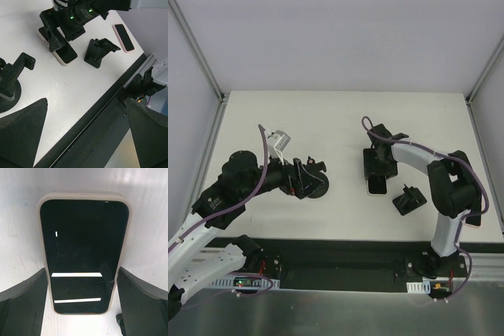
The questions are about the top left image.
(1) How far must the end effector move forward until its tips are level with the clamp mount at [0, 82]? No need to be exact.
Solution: 0.04 metres more.
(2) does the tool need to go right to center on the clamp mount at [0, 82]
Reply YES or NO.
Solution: NO
